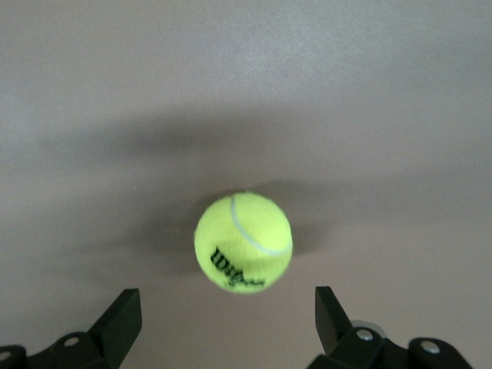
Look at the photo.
gripper-frame in-plane fingertip move to the tennis ball: Right: 0.3 inches; up: 1.0 inches.
the tennis ball ahead of fingertips along the gripper's pointing direction: 1.0 inches.
